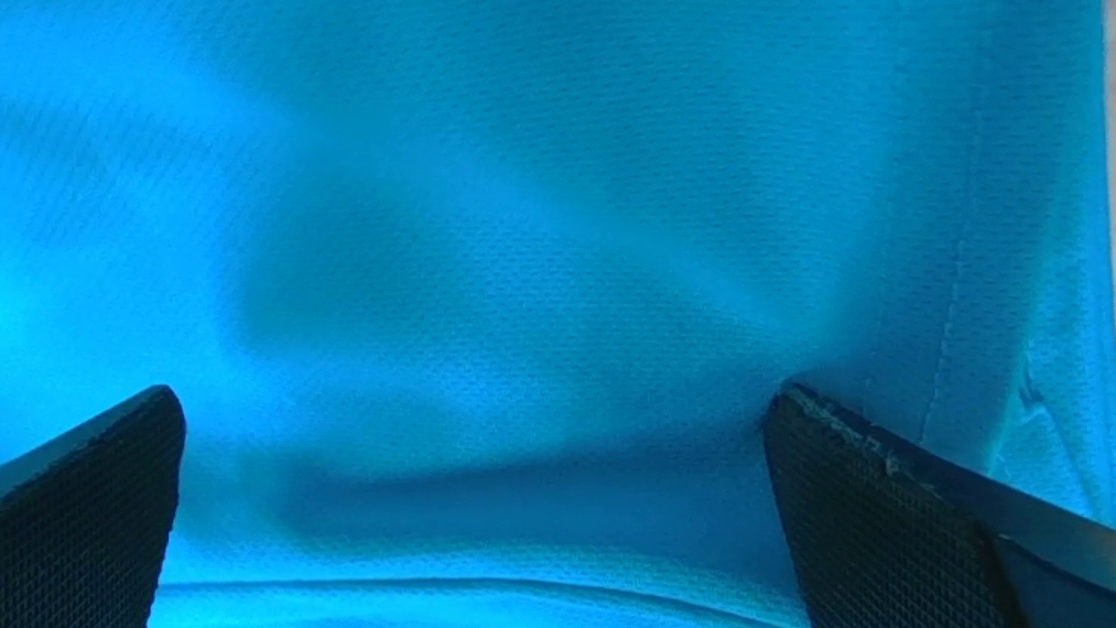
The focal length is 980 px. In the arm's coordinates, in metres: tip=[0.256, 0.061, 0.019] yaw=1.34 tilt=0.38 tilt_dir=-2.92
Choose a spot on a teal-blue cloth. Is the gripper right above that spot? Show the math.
Teal-blue cloth: at (534, 139)
Spot straight below the gripper: (485, 381)
Gap right in the image ≈ 0.007 m
Gap up in the image ≈ 0.041 m
Image right, in the arm's axes = (cos(yaw), sin(yaw)) = (cos(1.34), sin(1.34)) = (0.229, 0.973)
Image up, in the arm's axes = (-sin(yaw), cos(yaw)) = (-0.973, 0.229)
Move = gap right * image right + gap up * image up = 0.007 * (0.229, 0.973) + 0.041 * (-0.973, 0.229) = (-0.038, 0.016) m
New position = tip + move = (0.256, 0.061) + (-0.038, 0.016) = (0.218, 0.077) m
Distance to move = sqrt((-0.038)^2 + 0.016^2) = 0.041 m
Lined up (within 0.02 m)? 0.041 >= 0.02, so no
